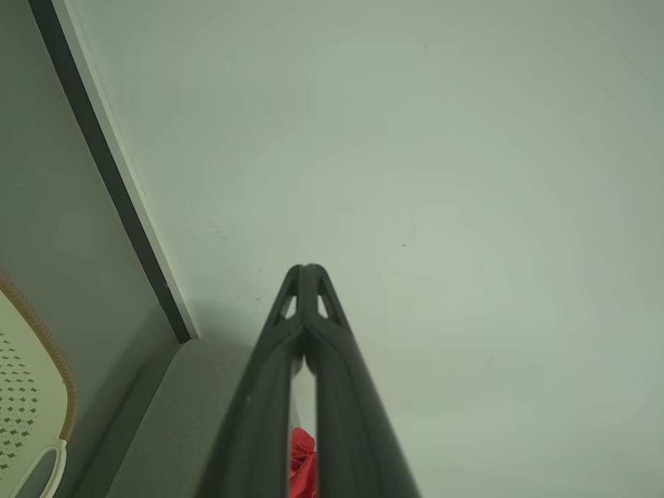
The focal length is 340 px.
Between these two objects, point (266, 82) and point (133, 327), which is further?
point (133, 327)

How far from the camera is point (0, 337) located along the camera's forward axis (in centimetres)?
31.7

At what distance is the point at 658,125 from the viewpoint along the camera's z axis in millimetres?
517

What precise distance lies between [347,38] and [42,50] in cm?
49.1

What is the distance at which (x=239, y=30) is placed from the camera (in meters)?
0.486

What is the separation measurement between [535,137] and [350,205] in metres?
0.309

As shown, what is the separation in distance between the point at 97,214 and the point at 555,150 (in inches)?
31.87

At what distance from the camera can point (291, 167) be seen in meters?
0.601

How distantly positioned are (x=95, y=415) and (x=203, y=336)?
287mm

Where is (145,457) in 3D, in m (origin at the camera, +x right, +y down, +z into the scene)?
(-0.318, 0.359, 0.523)

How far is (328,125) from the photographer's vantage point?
0.566 m

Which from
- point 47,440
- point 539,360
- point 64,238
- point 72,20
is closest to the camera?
point 47,440

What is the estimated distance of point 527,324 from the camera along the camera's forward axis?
712mm

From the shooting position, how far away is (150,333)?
74.4cm

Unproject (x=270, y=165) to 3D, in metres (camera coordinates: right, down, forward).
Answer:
(-0.109, -0.150, 0.598)

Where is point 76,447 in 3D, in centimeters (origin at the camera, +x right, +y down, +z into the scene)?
(-45.8, 35.9, 53.1)

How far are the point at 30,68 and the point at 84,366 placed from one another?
0.516m

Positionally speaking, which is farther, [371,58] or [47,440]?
[371,58]

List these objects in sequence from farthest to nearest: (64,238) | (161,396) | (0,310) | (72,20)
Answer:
1. (161,396)
2. (64,238)
3. (72,20)
4. (0,310)

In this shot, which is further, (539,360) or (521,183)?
(539,360)

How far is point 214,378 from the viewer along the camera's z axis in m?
0.666

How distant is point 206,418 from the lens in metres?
0.589

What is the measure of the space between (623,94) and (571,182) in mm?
136
